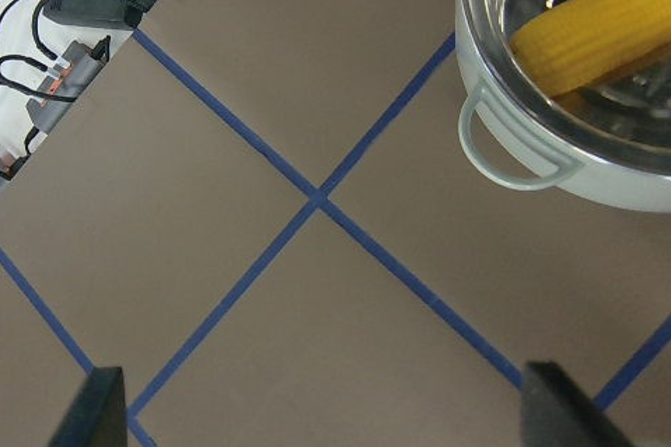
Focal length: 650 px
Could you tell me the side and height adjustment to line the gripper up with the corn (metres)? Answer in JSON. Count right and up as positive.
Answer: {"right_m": 0.215, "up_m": 0.113}
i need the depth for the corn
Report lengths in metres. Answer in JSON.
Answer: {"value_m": 0.386}
